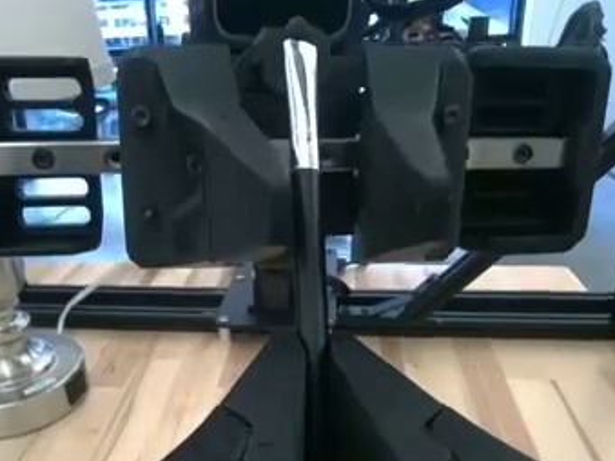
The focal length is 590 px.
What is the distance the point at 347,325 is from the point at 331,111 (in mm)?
489

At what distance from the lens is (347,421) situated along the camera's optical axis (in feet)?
0.28

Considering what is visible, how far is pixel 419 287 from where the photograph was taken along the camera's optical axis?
24.70 inches

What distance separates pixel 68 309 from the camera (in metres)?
0.64

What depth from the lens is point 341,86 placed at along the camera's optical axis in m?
0.17

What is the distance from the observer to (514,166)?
0.20m

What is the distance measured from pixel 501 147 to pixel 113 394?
1.488 feet

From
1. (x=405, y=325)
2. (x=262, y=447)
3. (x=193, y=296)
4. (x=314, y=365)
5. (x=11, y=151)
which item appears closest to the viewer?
(x=262, y=447)

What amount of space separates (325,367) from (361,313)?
21.54 inches

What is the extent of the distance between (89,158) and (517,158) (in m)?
0.13

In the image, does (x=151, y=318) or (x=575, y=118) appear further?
(x=151, y=318)

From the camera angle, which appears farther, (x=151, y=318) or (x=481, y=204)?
(x=151, y=318)

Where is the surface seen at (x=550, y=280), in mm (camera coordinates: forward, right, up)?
(732, 292, -61)

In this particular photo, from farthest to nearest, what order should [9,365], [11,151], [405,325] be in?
[405,325]
[9,365]
[11,151]

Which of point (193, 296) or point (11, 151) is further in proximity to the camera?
point (193, 296)

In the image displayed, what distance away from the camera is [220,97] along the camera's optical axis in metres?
0.14

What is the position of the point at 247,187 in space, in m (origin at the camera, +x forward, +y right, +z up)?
(0.124, -0.013, 0.009)

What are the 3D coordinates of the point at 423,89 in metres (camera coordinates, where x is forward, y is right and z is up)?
(0.153, 0.029, 0.035)

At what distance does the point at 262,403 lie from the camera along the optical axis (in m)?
0.07

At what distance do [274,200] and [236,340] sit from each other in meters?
0.52

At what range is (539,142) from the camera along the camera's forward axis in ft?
0.64

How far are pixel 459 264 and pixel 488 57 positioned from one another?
44.3 centimetres

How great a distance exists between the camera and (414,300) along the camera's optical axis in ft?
2.06
